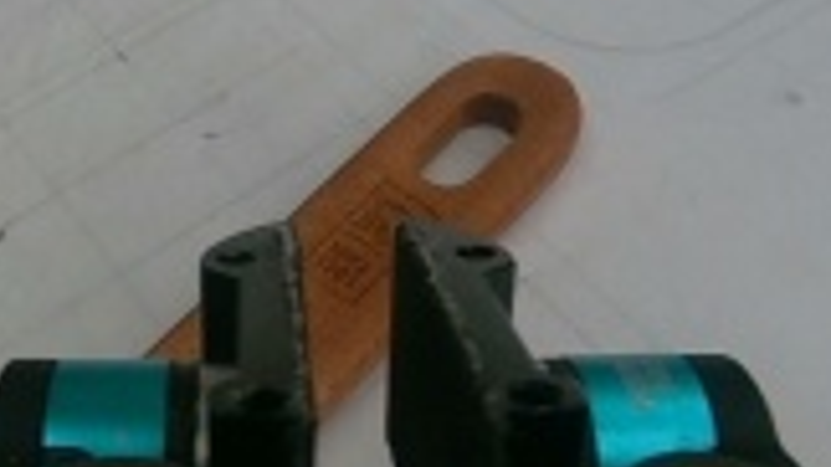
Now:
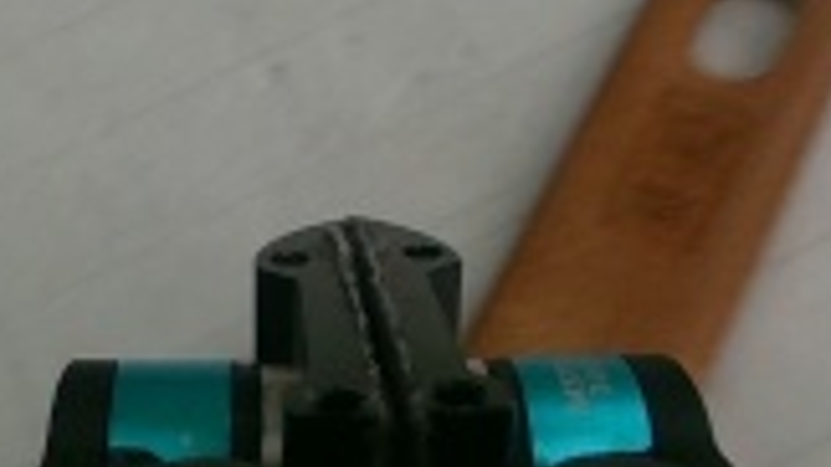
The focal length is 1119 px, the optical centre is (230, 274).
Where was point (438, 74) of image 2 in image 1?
out of view
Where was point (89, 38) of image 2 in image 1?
out of view
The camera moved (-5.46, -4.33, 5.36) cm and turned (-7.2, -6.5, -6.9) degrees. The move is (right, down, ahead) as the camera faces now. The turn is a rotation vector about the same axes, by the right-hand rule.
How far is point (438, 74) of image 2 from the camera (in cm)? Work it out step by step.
Same point in image 1: out of view, so can't triangulate
Depth ≈ 14.8 cm
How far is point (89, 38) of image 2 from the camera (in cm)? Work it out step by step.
Same point in image 1: out of view, so can't triangulate
Depth ≈ 16.0 cm
